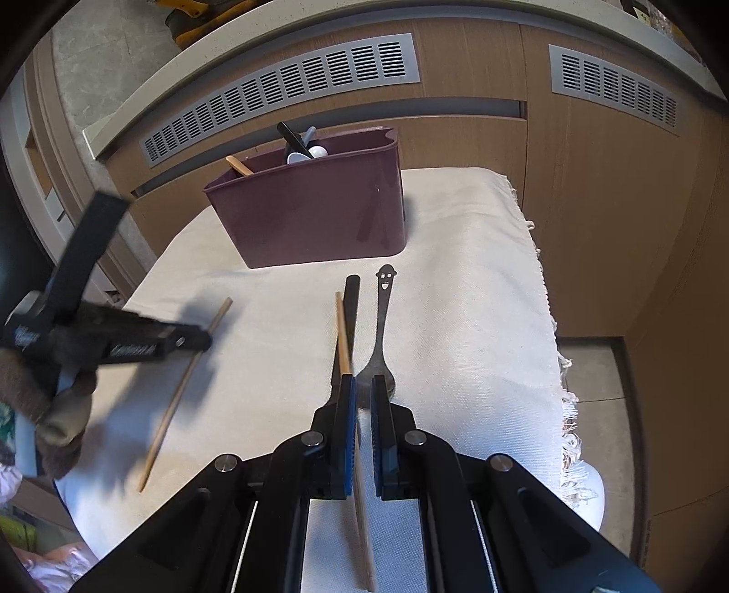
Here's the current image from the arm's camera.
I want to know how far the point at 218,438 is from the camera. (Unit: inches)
6.5 inches
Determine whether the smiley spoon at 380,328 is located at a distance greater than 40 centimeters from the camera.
no
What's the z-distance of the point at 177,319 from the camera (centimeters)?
26.6 centimeters
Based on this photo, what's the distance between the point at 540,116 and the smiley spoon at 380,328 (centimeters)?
38.2 centimeters
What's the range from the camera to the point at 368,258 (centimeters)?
26.3 centimeters
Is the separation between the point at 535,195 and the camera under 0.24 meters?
no
